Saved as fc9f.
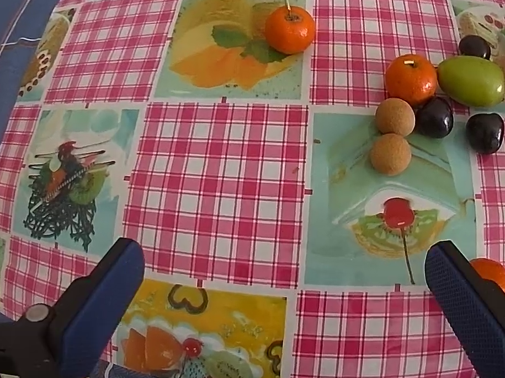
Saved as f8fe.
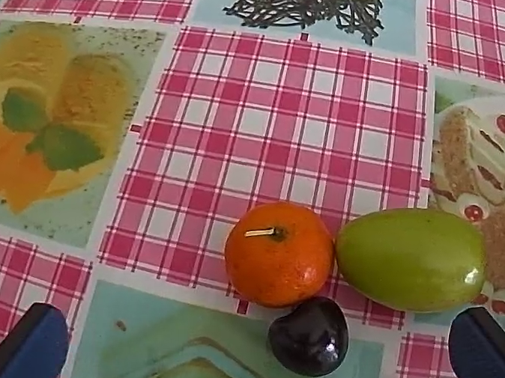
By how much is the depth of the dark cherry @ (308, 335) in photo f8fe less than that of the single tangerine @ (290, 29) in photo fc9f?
8.3 centimeters

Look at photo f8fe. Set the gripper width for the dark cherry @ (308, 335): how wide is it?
2.6 centimeters

